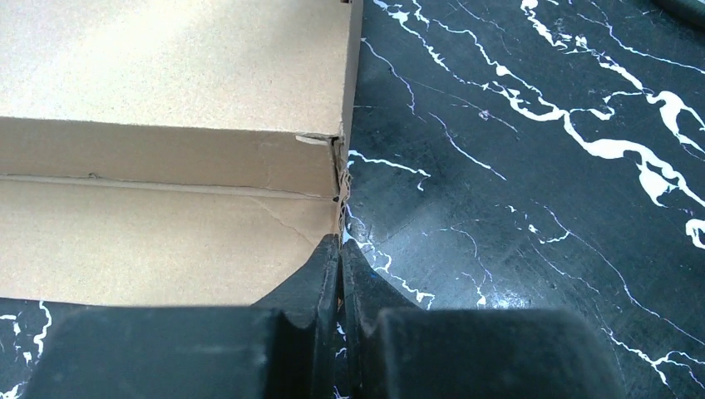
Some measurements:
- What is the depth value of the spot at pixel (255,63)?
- 13.4cm
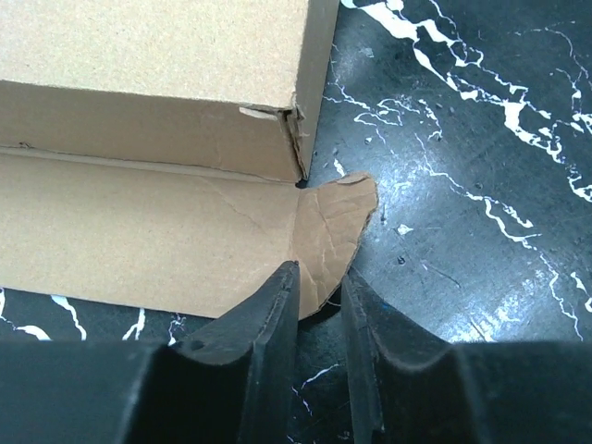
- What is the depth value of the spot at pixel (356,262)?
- 16.5cm
